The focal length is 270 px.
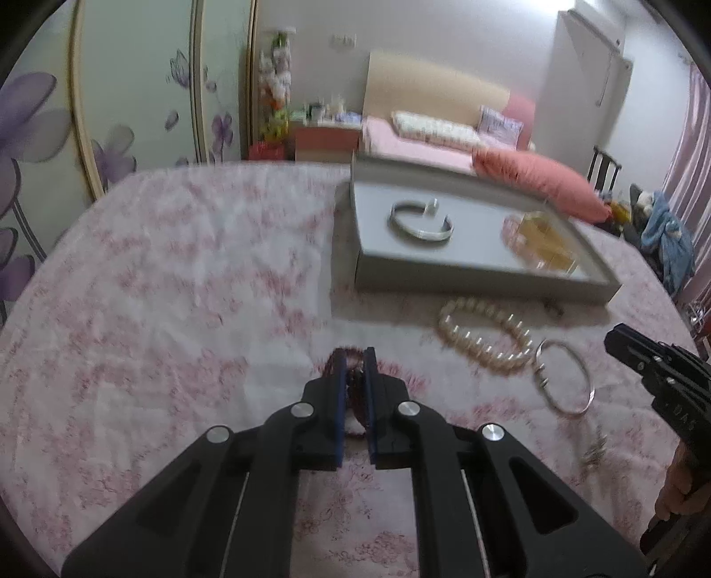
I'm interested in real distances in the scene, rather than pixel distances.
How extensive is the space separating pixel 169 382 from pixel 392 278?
163mm

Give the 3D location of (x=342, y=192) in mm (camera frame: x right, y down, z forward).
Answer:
(-15, -114, 304)

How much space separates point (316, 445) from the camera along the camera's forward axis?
0.07 m

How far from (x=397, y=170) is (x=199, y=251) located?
255 millimetres

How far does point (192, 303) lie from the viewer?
17.2cm

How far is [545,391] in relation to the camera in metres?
0.15

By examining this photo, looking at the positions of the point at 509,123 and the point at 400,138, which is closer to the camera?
the point at 400,138

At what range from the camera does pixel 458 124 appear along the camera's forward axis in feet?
5.78

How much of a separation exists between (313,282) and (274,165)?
0.24m

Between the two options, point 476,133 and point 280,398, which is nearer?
point 280,398

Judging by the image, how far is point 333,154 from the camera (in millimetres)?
1725

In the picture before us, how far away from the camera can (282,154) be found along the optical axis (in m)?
1.70

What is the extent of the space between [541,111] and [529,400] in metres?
2.74

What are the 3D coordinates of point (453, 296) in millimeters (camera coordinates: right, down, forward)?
(78, 5, 208)

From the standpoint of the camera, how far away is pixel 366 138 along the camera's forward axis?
4.951 feet

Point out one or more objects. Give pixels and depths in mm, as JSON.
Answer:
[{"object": "floral desk", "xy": [178, 267], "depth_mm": 193}]

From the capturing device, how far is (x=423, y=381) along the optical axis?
0.16 m

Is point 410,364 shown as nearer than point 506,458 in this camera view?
No
